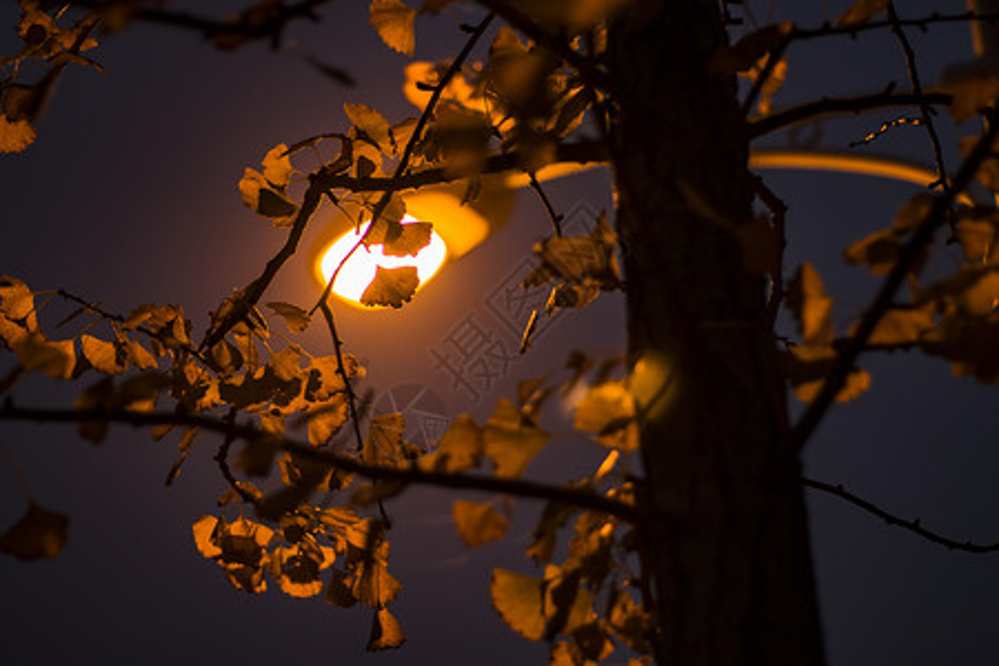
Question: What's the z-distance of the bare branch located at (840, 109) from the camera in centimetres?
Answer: The depth is 101.7 cm.

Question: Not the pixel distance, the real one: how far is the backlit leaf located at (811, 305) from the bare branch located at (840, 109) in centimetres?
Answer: Approximately 30.4 cm.

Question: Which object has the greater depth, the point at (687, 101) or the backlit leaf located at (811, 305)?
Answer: The point at (687, 101) lies farther out.

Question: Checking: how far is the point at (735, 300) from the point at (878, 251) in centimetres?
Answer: ~12.8 cm

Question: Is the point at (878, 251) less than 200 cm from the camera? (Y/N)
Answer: Y

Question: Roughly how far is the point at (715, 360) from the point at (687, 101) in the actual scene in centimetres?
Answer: Close to 26.5 cm.

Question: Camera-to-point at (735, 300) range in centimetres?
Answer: 89.1 cm, roughly.

